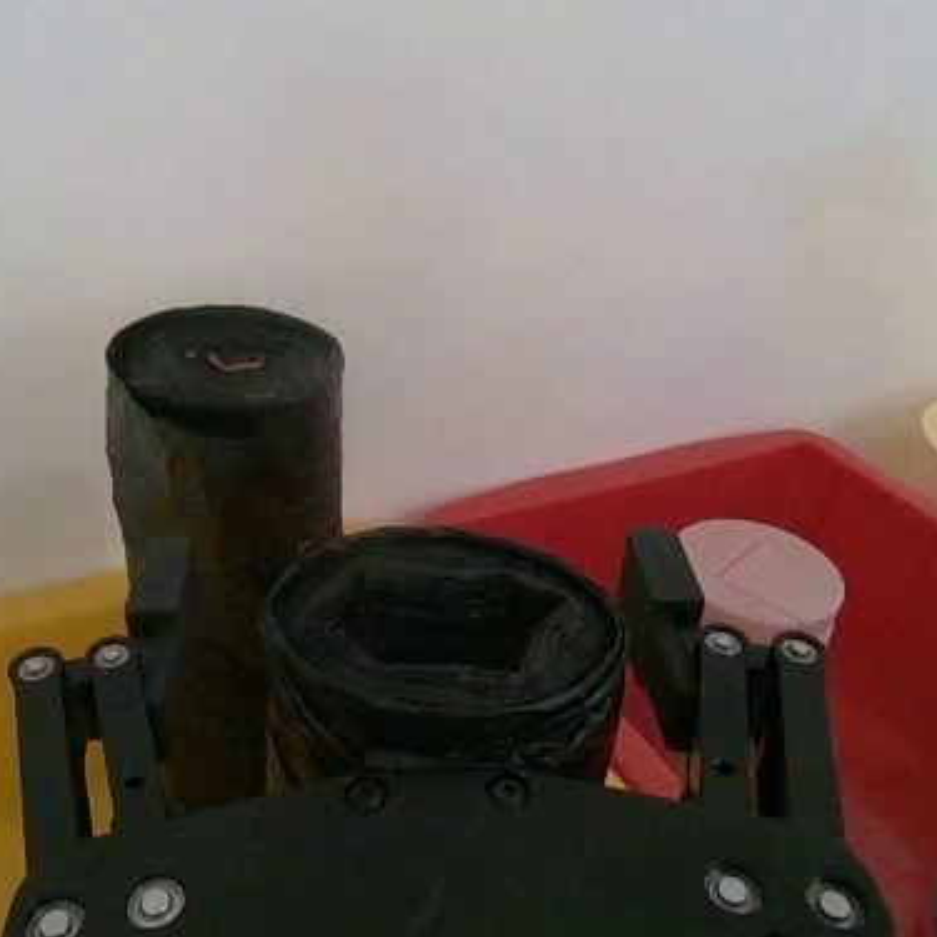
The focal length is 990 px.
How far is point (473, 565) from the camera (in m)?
0.157
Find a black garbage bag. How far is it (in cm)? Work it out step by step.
Pixel: (426, 645)
Opposite edges: (271, 656), (623, 653)
Span in pixels = √((623 - 271)² + (656 - 653)²) = 352 px
Actual span ≈ 5.2 cm
Depth = focal length · actual span / span in pixels = 990 · 5.2 / 352 = 14.6 cm
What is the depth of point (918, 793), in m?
0.339
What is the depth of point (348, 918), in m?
0.100
